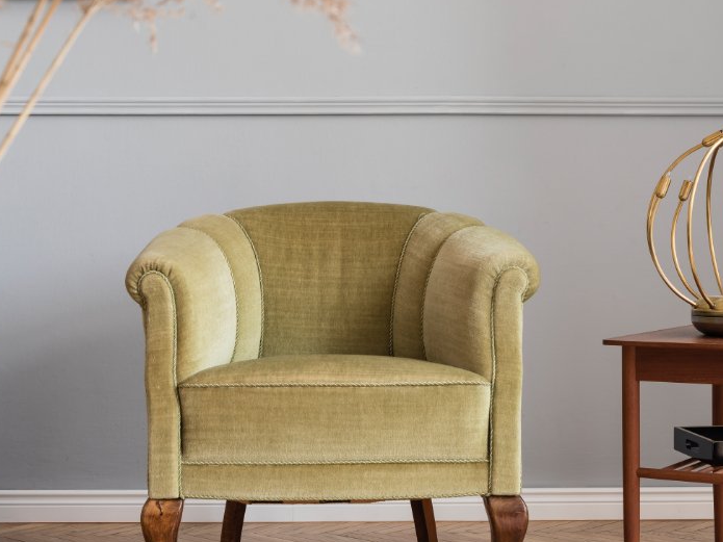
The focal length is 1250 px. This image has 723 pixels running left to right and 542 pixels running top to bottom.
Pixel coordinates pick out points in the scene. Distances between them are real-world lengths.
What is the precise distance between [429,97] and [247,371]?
3.92ft

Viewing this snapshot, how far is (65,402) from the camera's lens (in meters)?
3.13

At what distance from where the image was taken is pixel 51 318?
123 inches

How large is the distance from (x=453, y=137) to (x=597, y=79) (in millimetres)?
390

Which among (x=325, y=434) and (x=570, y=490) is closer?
(x=325, y=434)

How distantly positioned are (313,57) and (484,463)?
132 cm

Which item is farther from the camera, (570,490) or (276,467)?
(570,490)

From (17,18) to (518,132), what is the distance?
1290 mm

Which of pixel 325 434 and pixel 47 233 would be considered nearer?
pixel 325 434

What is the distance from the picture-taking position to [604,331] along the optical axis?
3183 mm

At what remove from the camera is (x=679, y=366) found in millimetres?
2256

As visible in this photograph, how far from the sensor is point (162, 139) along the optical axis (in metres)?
3.11

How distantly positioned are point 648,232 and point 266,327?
839 mm

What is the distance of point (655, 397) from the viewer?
3.21 m

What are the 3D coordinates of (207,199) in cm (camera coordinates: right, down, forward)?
(-39, -18, 313)

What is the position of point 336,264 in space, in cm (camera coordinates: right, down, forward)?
(-5, -1, 272)

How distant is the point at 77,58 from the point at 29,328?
0.69 meters

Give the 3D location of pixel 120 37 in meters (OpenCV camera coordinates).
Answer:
(-0.60, -0.58, 3.09)

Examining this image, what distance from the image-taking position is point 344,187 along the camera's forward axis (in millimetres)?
3147

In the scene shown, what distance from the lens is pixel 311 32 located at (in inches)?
122

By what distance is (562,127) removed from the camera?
10.4 ft
